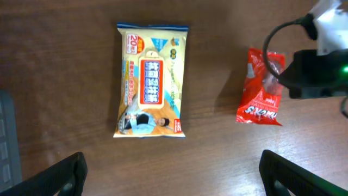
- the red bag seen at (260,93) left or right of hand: Right.
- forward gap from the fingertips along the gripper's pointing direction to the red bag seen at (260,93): 0.25 meters.
